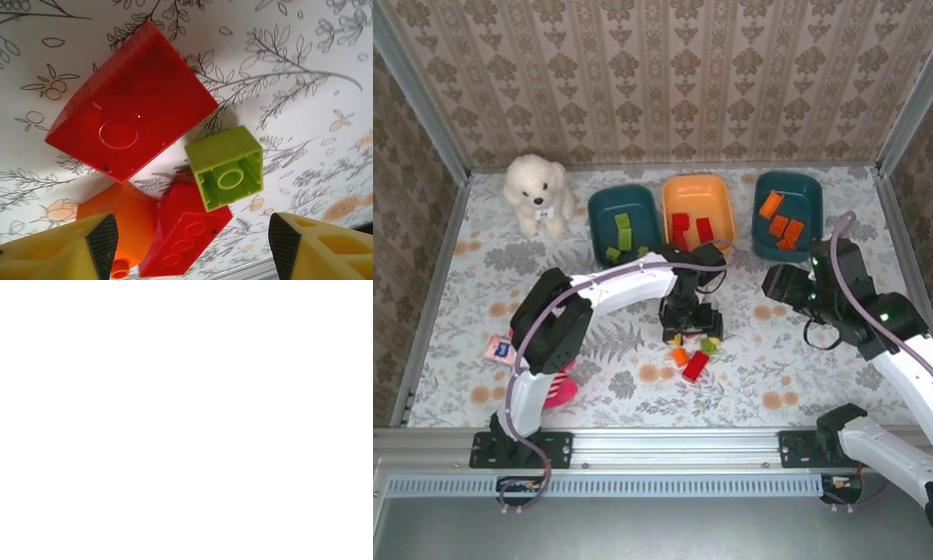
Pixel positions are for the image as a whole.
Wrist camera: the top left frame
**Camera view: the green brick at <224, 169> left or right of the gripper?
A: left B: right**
B: right

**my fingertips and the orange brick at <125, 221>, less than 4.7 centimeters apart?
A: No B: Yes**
B: Yes

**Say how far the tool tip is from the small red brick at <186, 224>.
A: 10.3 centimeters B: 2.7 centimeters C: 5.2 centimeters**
B: 2.7 centimeters

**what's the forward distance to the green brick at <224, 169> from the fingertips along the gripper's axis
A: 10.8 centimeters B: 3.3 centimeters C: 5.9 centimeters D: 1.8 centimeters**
D: 1.8 centimeters

